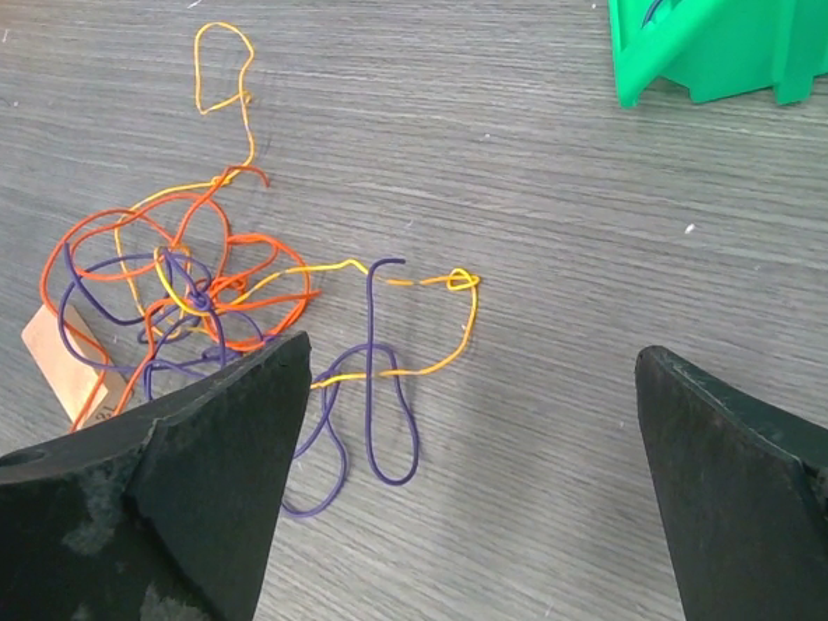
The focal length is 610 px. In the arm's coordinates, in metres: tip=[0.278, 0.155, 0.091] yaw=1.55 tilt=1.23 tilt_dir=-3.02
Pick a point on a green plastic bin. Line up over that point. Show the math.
Green plastic bin: at (789, 16)
Going straight down, the gripper lands at: (552, 397)
Gap right in the image ≈ 0.086 m
Gap up in the image ≈ 0.091 m
Image right, in the arm's axes = (cos(yaw), sin(yaw)) = (cos(1.55), sin(1.55)) = (0.021, 1.000)
Image up, in the arm's axes = (-sin(yaw), cos(yaw)) = (-1.000, 0.021)
Move = gap right * image right + gap up * image up = 0.086 * (0.021, 1.000) + 0.091 * (-1.000, 0.021) = (-0.089, 0.088) m
Target = tip + move = (0.278, 0.155) + (-0.089, 0.088) = (0.189, 0.243) m
Length of the move = sqrt((-0.089)^2 + 0.088^2) = 0.125 m
Already lined up (within 0.02 m)? 0.125 >= 0.02, so no
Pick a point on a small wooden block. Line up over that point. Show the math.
Small wooden block: at (69, 375)
Going straight down, the gripper lands at: (552, 397)
Gap right in the image ≈ -0.236 m
Gap up in the image ≈ 0.019 m
Image right, in the arm's axes = (cos(yaw), sin(yaw)) = (cos(1.55), sin(1.55)) = (0.021, 1.000)
Image up, in the arm's axes = (-sin(yaw), cos(yaw)) = (-1.000, 0.021)
Move = gap right * image right + gap up * image up = -0.236 * (0.021, 1.000) + 0.019 * (-1.000, 0.021) = (-0.024, -0.236) m
Target = tip + move = (0.278, 0.155) + (-0.024, -0.236) = (0.254, -0.081) m
Length of the move = sqrt((-0.024)^2 + (-0.236)^2) = 0.237 m
Already lined up (within 0.02 m)? 0.237 >= 0.02, so no
